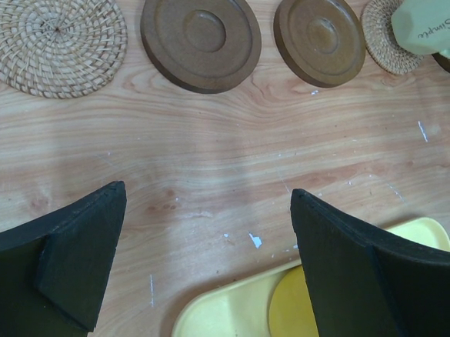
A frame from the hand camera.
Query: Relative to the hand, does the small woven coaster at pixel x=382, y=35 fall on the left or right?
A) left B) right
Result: B)
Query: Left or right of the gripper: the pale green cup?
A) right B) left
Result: A)
